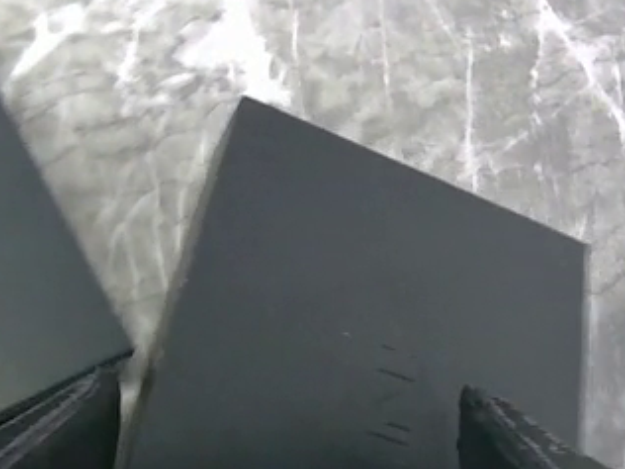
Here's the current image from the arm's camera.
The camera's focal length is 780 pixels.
What's the camera depth reading for the switch at (362,422)?
[A] 12.7 inches
[B] 6.4 inches
[B] 6.4 inches
Depth order question: does the spot at (402,40) come after the spot at (477,315) going away from the camera?
[A] No
[B] Yes
[B] Yes
is the spot at (499,165) behind the spot at (582,345) depth-wise
[A] Yes
[B] No
[A] Yes
Let me know the depth of the spot at (218,202).
[A] 10.9 inches
[B] 6.6 inches
[B] 6.6 inches
Please report the distance between the lens and the spot at (398,404).
[A] 6.5 inches
[B] 3.0 inches
[C] 4.4 inches
[A] 6.5 inches
In this picture, how far from the camera is the spot at (289,305)?
[A] 3.8 inches
[B] 6.5 inches
[B] 6.5 inches
What's the spatial distance between the spot at (218,202) and the switch at (362,422)?
[A] 9.9 inches
[B] 2.2 inches
[C] 1.0 inches
[D] 4.7 inches
[B] 2.2 inches
